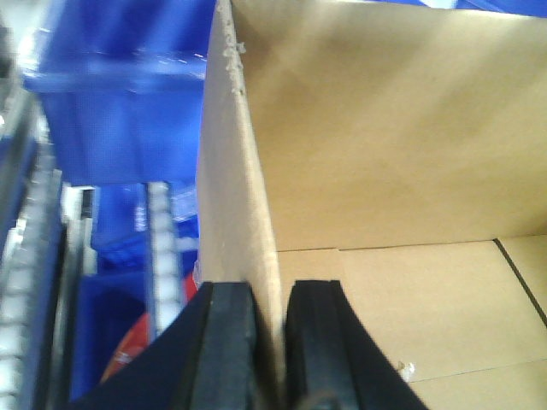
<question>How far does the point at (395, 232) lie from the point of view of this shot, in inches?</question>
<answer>15.0 in</answer>
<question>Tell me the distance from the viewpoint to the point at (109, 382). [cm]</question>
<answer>6.9 cm</answer>
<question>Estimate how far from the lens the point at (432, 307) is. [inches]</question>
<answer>14.7 in</answer>
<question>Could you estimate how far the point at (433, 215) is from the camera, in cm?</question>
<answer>36.7 cm</answer>
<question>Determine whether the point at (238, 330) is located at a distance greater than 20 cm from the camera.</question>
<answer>No</answer>
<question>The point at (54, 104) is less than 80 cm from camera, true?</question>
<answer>Yes</answer>
